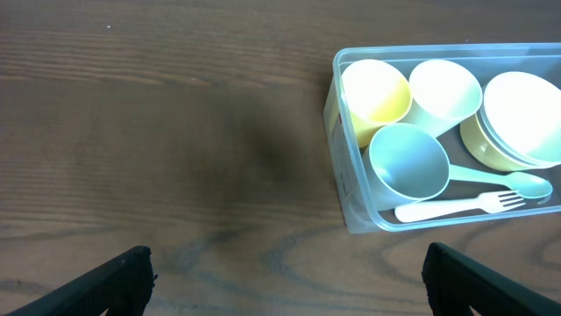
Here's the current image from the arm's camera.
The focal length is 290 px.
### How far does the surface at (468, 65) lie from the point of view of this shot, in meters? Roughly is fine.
Estimated at 0.33m.

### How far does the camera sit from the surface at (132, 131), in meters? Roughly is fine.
0.34m from the camera.

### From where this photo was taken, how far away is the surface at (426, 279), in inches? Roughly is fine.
Approximately 4in.

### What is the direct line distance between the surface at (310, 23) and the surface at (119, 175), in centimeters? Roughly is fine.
Estimated: 34cm.

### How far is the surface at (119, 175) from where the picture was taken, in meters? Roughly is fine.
The camera is 0.31m from the surface at (119, 175).

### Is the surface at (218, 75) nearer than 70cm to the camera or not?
Yes

